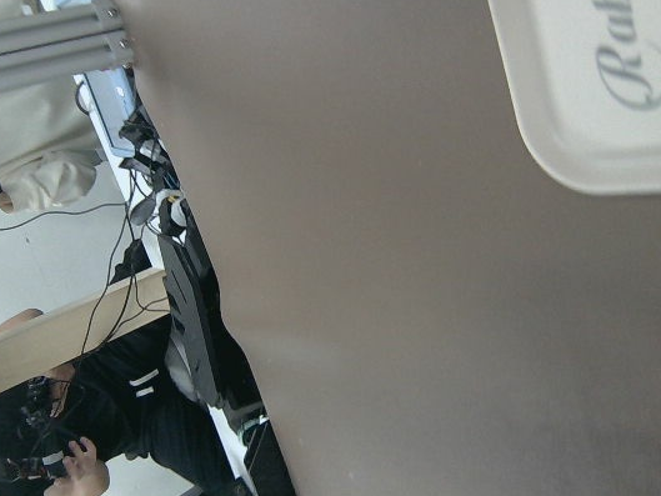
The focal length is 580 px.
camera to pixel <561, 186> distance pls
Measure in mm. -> 277 millimeters
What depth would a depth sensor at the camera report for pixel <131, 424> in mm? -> 1647 millimeters
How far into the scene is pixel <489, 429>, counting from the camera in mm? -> 395 millimeters
